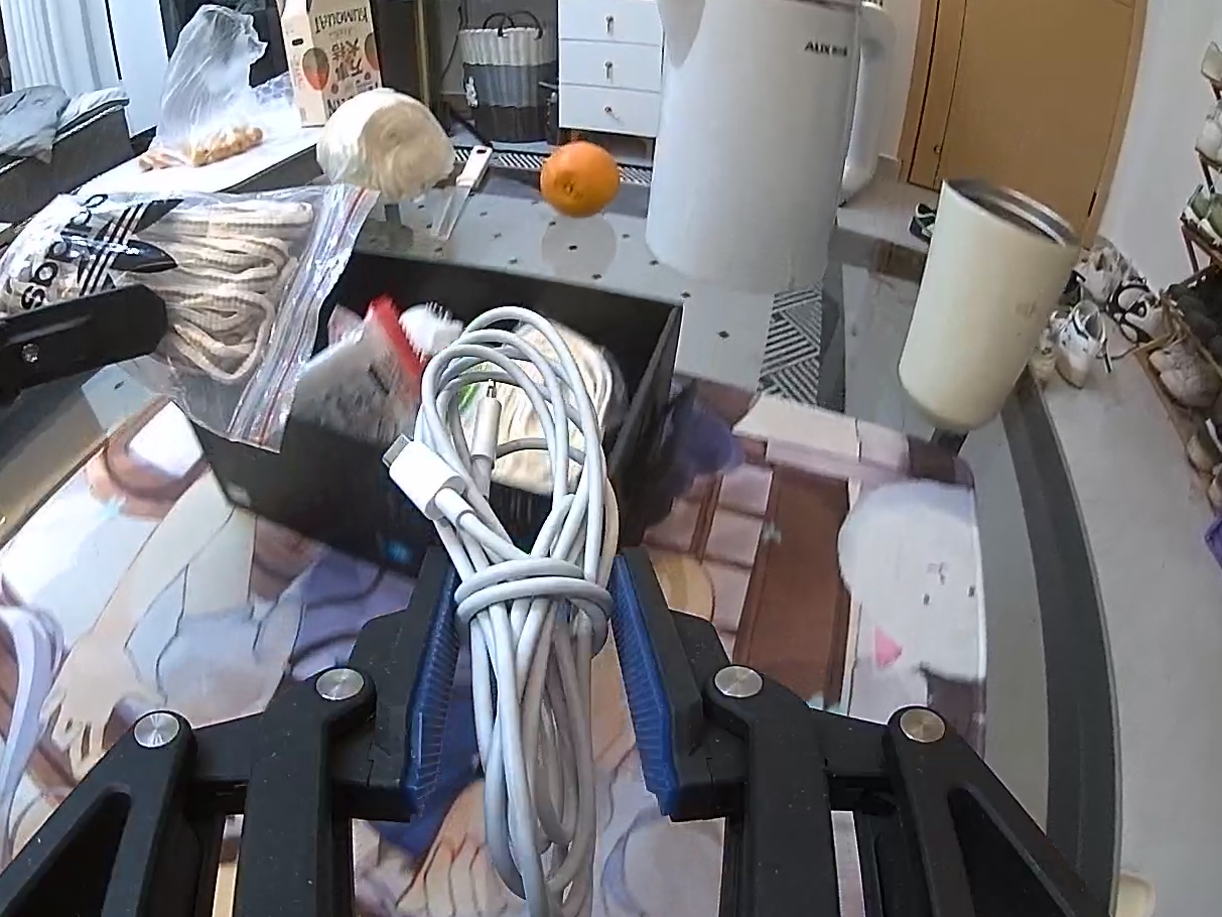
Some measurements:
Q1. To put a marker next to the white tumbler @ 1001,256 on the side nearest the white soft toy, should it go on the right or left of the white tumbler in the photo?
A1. left

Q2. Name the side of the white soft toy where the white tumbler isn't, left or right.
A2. left

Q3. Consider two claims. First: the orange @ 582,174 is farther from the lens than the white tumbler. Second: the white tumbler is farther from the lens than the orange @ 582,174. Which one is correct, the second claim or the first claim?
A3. the first claim

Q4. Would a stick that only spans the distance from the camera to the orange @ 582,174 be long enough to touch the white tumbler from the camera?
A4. yes

